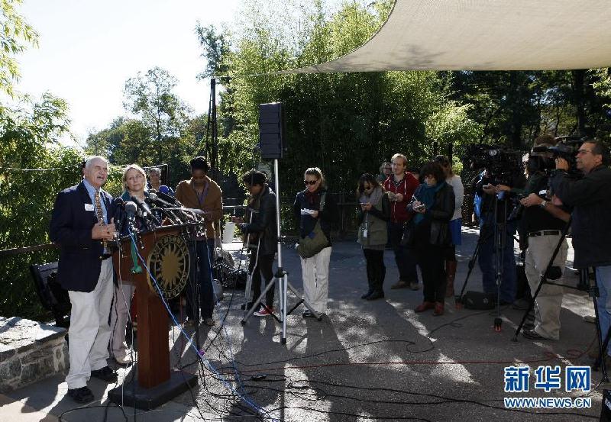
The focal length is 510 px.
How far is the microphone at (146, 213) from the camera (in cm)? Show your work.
Edges: (131, 197), (159, 225)
Physical size across the view ≈ 28.4 cm
Size in the image = sqrt((159 - 131)^2 + (225 - 197)^2) = 40 px
Depth = focal length * physical size / size in the image = 510 * 28.4 / 40 = 362.1 cm
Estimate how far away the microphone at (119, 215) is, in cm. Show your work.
Edges: (117, 197), (120, 234)
Physical size across the view ≈ 27.6 cm
Size in the image = sqrt((120 - 117)^2 + (234 - 197)^2) = 37 px
Depth = focal length * physical size / size in the image = 510 * 27.6 / 37 = 380.4 cm
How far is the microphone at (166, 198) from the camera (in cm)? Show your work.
Edges: (145, 195), (181, 206)
Physical size across the view ≈ 33.0 cm
Size in the image = sqrt((181 - 145)^2 + (206 - 195)^2) = 38 px
Depth = focal length * physical size / size in the image = 510 * 33.0 / 38 = 442.9 cm
